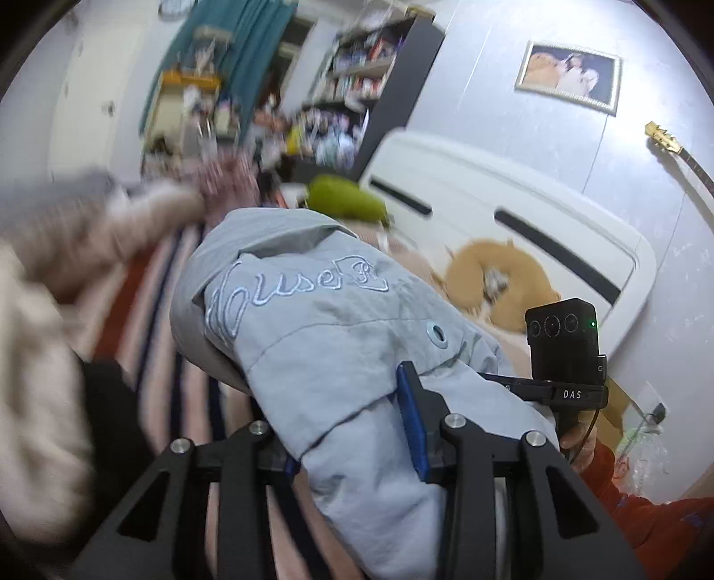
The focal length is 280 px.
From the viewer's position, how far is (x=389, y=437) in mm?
91

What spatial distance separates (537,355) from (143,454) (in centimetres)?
45.6

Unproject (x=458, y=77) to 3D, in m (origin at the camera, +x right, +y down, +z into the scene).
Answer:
(0.594, -1.287, 1.087)

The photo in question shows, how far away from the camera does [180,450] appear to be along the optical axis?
0.064 m

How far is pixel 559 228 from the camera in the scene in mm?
690

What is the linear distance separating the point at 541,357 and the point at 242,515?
0.309 meters

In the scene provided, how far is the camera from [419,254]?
962 millimetres

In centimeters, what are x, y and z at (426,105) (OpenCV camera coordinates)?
(43.6, -120.1, 131.4)

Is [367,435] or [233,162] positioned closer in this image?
[367,435]

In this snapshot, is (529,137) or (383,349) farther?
(529,137)

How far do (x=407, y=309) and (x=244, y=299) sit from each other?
3.28 inches

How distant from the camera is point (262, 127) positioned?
236.1 centimetres

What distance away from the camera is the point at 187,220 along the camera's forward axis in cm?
78.5

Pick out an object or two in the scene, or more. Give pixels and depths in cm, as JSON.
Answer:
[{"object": "striped blanket", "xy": [152, 312], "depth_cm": 46.7}]

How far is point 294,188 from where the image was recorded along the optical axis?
1386 mm

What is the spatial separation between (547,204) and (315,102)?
7.549 ft

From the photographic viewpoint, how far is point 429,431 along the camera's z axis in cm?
7.9

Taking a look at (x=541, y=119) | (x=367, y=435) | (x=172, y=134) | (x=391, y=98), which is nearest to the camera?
(x=367, y=435)
